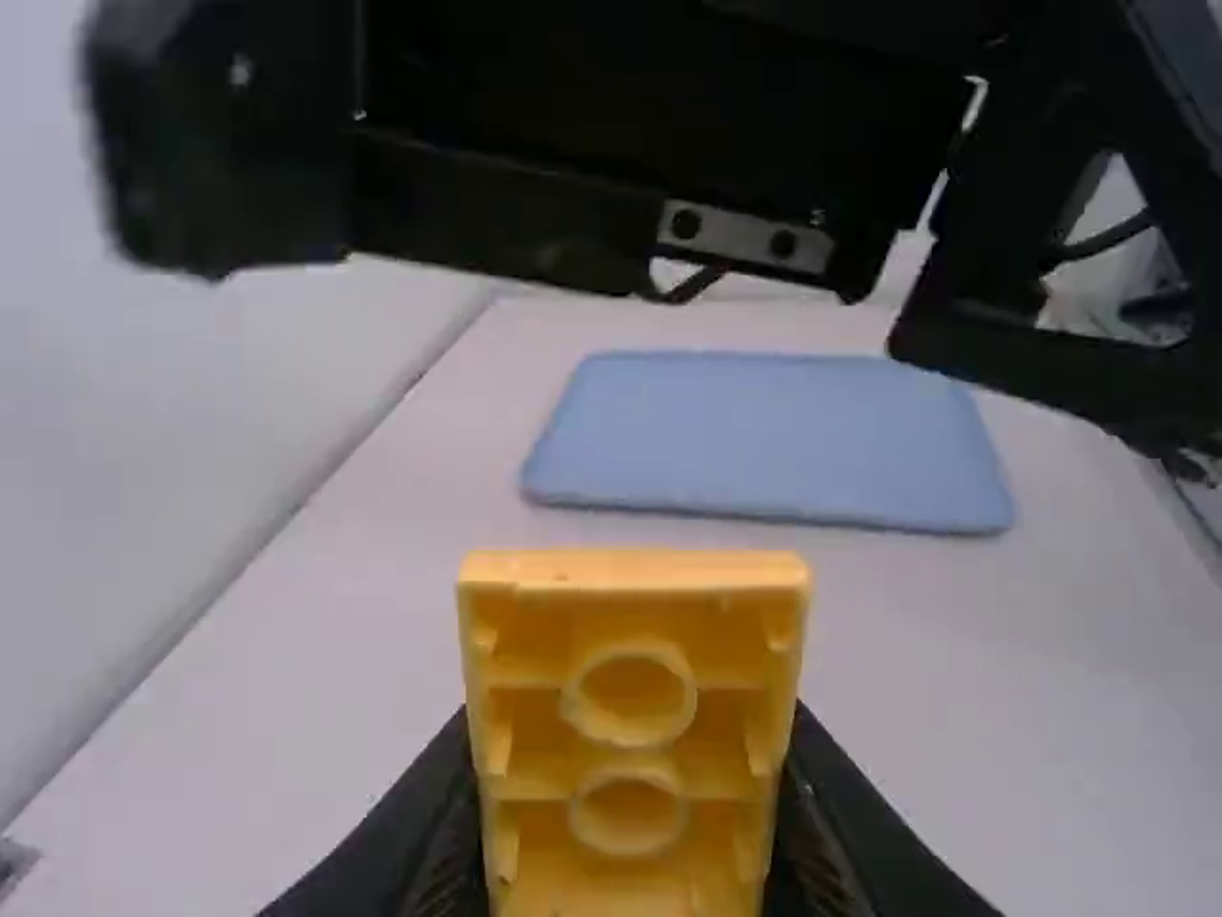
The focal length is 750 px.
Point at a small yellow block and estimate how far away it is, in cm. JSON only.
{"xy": [634, 673], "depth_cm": 7.3}
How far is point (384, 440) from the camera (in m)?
0.706
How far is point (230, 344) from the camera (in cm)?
54.8
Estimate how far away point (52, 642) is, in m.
0.425
